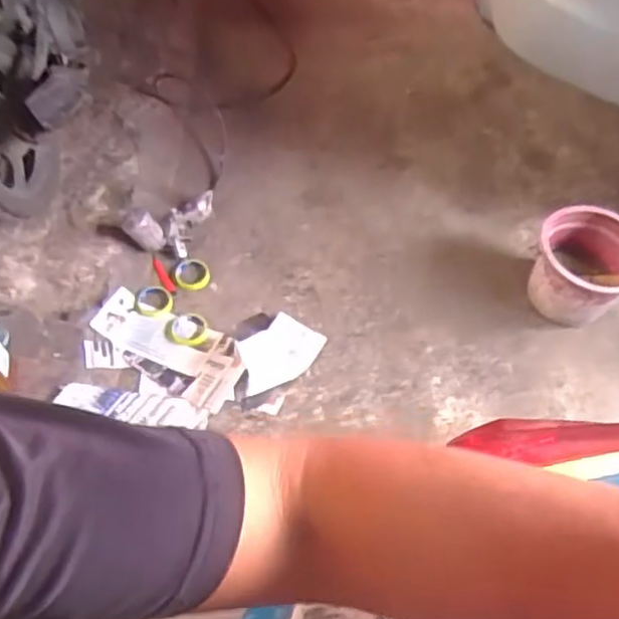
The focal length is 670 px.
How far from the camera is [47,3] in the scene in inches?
65.03

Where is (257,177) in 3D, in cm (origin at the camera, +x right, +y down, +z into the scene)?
(-15.0, -38.2, 193.8)

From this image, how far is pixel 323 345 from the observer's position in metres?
1.67

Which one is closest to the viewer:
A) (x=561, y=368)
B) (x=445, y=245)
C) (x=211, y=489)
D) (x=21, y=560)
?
(x=21, y=560)

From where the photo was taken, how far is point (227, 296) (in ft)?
5.71

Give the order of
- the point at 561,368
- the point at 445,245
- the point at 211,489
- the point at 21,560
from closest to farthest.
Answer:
the point at 21,560 < the point at 211,489 < the point at 561,368 < the point at 445,245

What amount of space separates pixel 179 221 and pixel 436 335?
28.79 inches

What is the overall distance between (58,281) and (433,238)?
1021 mm

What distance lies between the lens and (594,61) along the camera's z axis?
1481 mm

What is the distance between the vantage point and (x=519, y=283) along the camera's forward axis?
1.79 metres

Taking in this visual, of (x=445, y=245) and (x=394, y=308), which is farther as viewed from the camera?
(x=445, y=245)

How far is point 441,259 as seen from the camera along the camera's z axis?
188.3 centimetres

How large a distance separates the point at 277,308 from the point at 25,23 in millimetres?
937

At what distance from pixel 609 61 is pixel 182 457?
150.3cm

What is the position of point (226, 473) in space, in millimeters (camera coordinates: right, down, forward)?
(-36, 71, 288)

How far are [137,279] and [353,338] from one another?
0.57 metres

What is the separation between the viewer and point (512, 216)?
6.328ft

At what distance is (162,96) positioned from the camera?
6.713 ft

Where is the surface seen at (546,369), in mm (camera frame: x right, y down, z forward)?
(589, 149, 1666)

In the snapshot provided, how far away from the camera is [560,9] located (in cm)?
142.4

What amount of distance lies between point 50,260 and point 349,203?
0.86 meters

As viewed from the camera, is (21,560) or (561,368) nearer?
(21,560)

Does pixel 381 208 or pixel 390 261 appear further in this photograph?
pixel 381 208
